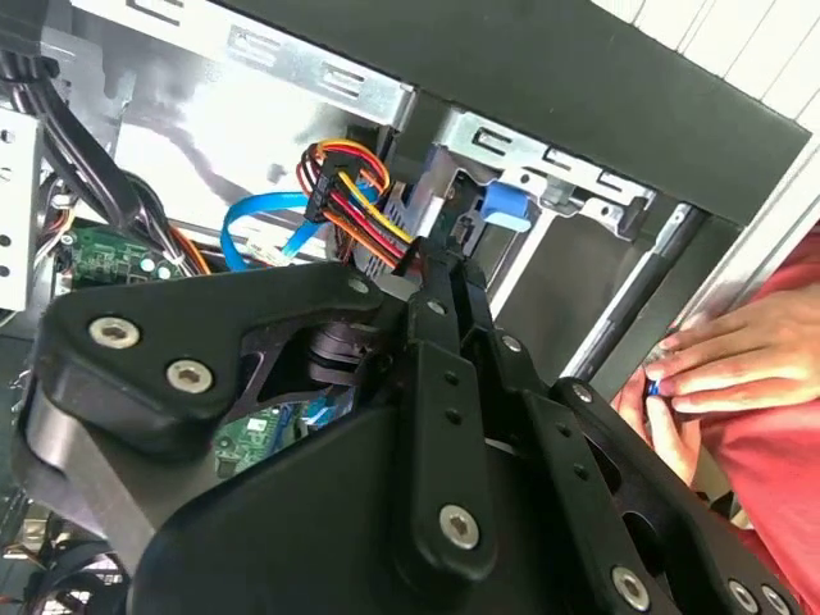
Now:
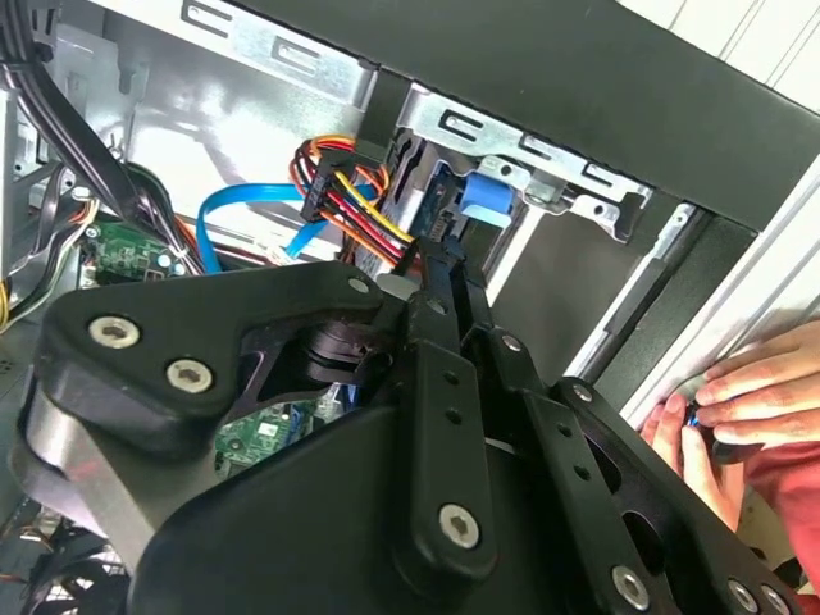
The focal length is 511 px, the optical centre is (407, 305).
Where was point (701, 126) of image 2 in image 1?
[702, 136]
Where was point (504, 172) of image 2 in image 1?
[523, 180]
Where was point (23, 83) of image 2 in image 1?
[32, 102]
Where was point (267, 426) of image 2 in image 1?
[256, 421]
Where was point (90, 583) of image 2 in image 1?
[86, 594]
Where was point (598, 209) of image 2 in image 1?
[605, 210]
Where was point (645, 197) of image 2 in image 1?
[648, 200]
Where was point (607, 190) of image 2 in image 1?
[618, 195]
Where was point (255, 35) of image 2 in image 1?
[302, 60]
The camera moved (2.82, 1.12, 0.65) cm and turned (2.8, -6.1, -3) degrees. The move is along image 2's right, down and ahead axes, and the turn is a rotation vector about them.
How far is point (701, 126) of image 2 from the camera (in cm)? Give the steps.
In image 1: (702, 136)
Lens distortion: small
Without the rotation = (702, 136) rotated by (-2.8, 6.1, 3) degrees = (783, 170)
Parallax in x = 783 - 701 = 82 px
Pixels from centre = 783 - 407 = 376 px
Depth = (focal length * move right - pixels from centre * move ahead) / parallax = (511 * 2.82 - 376 * 0.65) / 82 = (1441.02 - 244.4) / 82 = 1196.62 / 82 = 14.6 cm
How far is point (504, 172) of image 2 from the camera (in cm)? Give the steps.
In image 1: (523, 180)
Lens distortion: small
Without the rotation = (523, 180) rotated by (-2.8, 6.1, 3) degrees = (586, 211)
Parallax in x = 586 - 504 = 82 px
Pixels from centre = 586 - 407 = 179 px
Depth = (focal length * move right - pixels from centre * move ahead) / parallax = (511 * 2.82 - 179 * 0.65) / 82 = (1441.02 - 116.35) / 82 = 1324.67 / 82 = 16.2 cm
